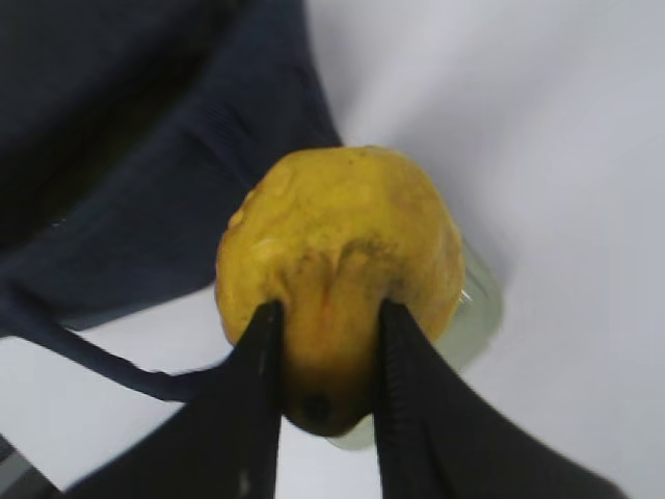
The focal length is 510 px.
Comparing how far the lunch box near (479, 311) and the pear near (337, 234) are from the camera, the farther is the lunch box.
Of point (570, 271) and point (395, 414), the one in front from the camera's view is point (395, 414).
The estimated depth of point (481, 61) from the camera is 15 in.
